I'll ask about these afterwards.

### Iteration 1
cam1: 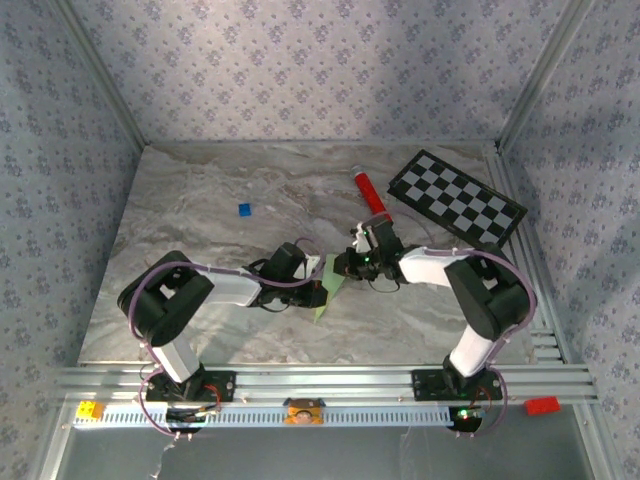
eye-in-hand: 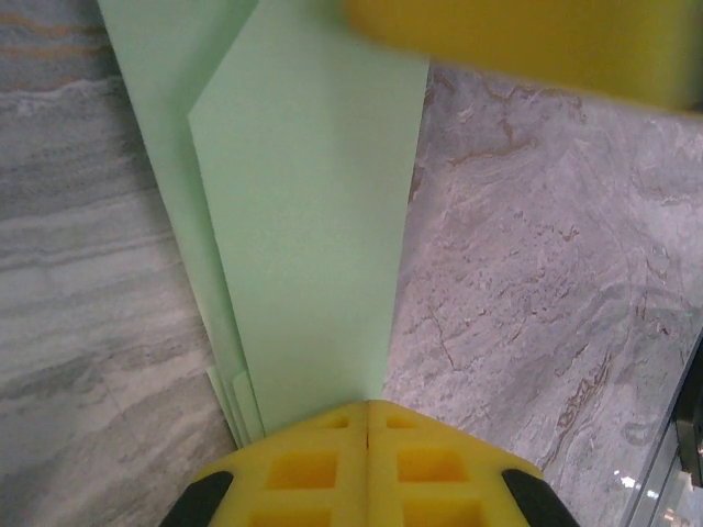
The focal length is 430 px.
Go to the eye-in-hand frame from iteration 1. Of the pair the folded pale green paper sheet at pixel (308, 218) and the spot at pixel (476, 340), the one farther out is the spot at pixel (476, 340).
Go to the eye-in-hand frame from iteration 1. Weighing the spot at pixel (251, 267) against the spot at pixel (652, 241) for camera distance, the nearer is the spot at pixel (251, 267).

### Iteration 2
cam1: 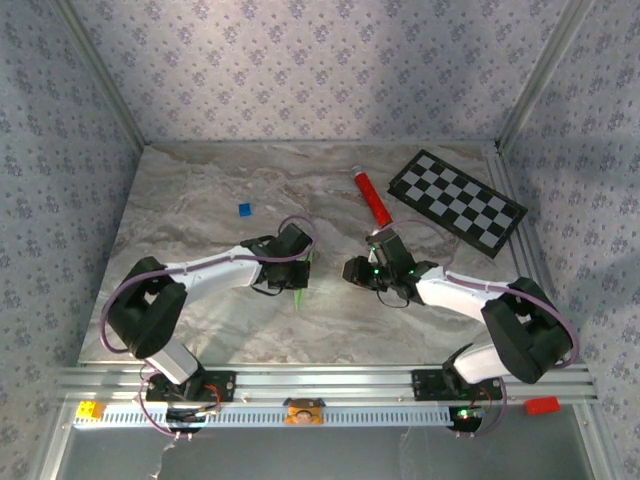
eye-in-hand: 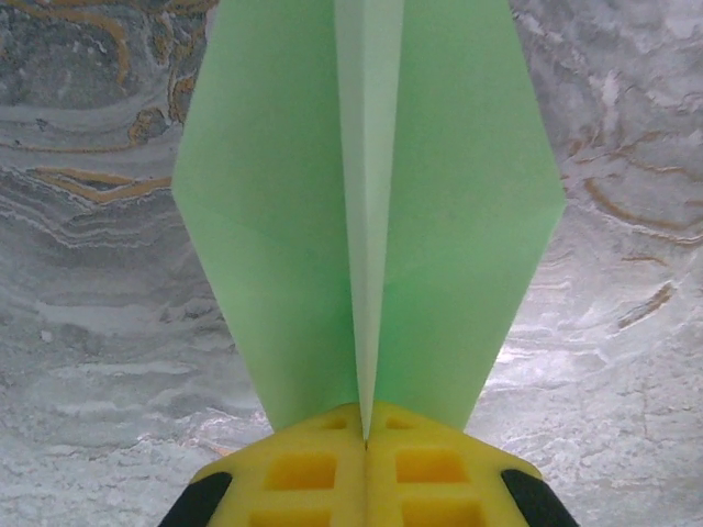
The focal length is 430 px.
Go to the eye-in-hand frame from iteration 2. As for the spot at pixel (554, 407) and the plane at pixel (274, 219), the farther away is the spot at pixel (554, 407).
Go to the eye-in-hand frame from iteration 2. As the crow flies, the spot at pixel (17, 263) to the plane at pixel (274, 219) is 2.7 in.

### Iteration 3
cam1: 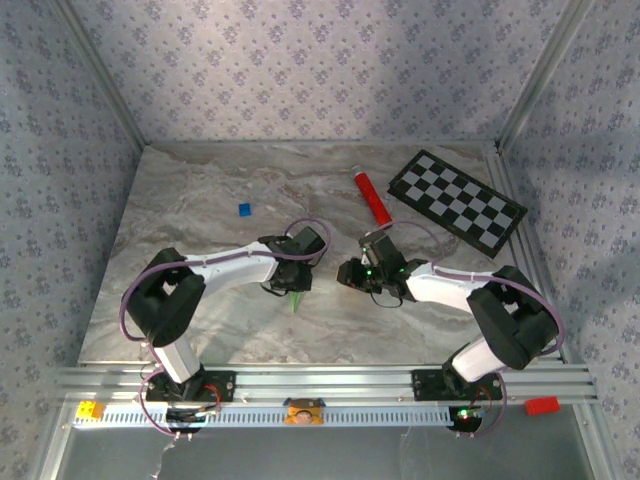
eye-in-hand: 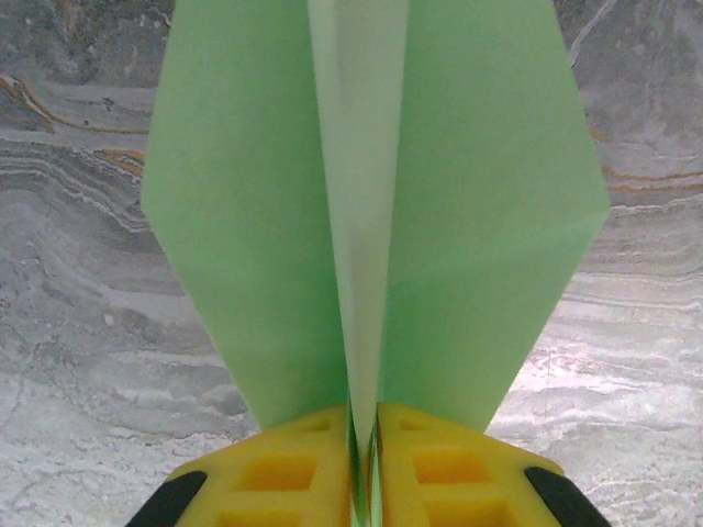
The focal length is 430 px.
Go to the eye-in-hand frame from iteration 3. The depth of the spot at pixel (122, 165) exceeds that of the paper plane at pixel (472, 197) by 0.9 in.
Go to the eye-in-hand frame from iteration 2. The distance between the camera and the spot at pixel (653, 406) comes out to 6.0 in.
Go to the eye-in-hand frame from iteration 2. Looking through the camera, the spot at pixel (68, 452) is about 4.3 in away.
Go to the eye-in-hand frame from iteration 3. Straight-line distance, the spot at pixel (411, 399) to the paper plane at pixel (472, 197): 1.7 in.
